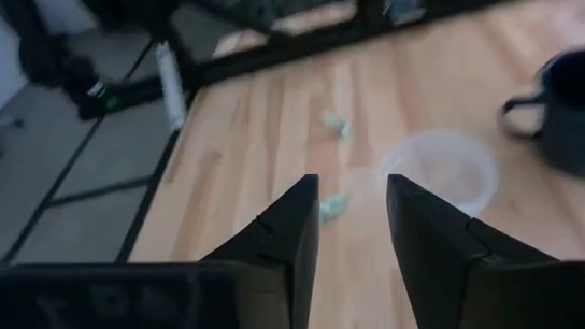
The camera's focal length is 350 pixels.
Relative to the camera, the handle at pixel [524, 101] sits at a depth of 33 centimetres.
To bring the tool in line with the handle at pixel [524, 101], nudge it right.
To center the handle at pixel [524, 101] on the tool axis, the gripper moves 18 centimetres right and 3 centimetres down.
